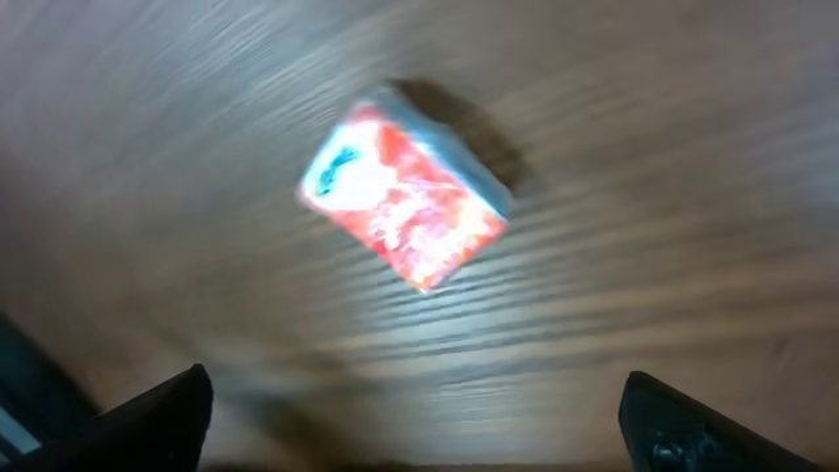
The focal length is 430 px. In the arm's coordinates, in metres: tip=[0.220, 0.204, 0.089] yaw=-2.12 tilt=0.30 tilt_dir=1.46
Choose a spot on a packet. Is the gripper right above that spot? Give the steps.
Packet: pixel (404, 197)
Going straight down, the gripper lands at: (469, 236)
Gap right in the picture ≈ -0.025 m
Gap up in the picture ≈ 0.012 m
Picture right, in the arm's axes = (cos(yaw), sin(yaw)) = (cos(-2.12), sin(-2.12)) = (-0.522, -0.853)
Picture up, in the arm's axes = (-sin(yaw), cos(yaw)) = (0.853, -0.522)
Move = gap right × picture right + gap up × picture up = -0.025 × (-0.522, -0.853) + 0.012 × (0.853, -0.522) = (0.023, 0.015) m
New position = tip + move = (0.220, 0.204) + (0.023, 0.015) = (0.243, 0.219) m
Length of the move = √(0.023² + 0.015²) = 0.027 m
Lined up (within 0.02 m)? 0.027 ≥ 0.02, so no
